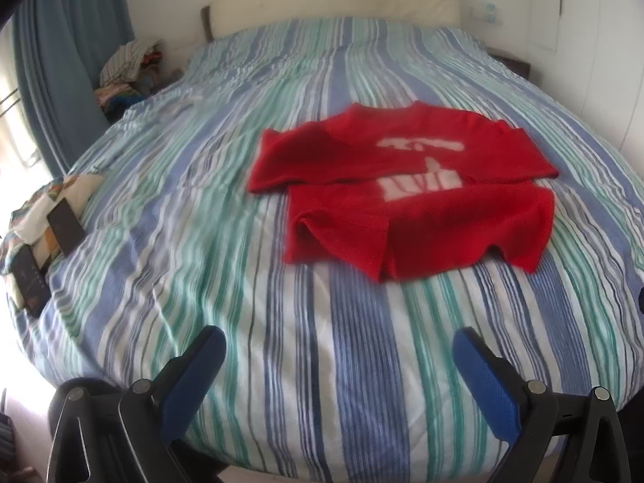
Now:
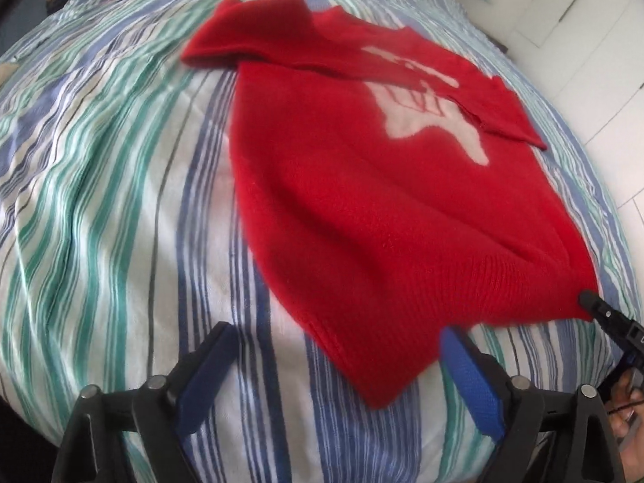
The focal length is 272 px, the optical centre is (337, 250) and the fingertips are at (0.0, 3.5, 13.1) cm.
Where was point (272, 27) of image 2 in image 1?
[304, 154]
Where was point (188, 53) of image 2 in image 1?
[252, 186]
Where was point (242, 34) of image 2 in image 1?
[285, 165]
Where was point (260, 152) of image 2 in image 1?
[308, 257]
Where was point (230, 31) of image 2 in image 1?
[277, 165]
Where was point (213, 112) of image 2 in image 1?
[278, 231]
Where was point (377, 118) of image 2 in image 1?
[384, 214]
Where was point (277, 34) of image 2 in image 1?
[309, 158]
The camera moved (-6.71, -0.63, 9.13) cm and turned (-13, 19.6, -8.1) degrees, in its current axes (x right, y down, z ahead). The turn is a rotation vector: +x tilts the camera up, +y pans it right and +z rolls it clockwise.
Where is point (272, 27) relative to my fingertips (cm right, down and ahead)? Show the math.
In image 1: (304, 154)
Lens distortion: too large to triangulate
Depth by eye ~ 17.9 cm
Right of the camera ~ -5.9 cm
Down from the camera ~ -20.2 cm
Offset = (right, down, depth) - fingertips = (-5.9, -20.2, 17.9) - (0.0, 3.5, 13.1) = (-5.9, -23.7, 4.8) cm
Would the fingertips close on that exact spot? no
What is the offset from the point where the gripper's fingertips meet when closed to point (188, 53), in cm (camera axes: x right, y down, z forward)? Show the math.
In image 1: (252, 186)
Lens distortion: too large to triangulate
Depth by eye ~ 15.3 cm
Right of the camera ~ -12.2 cm
Down from the camera ~ -16.2 cm
Offset = (right, down, depth) - fingertips = (-12.2, -16.2, 15.3) - (0.0, 3.5, 13.1) = (-12.2, -19.7, 2.2) cm
Would the fingertips close on that exact spot? no
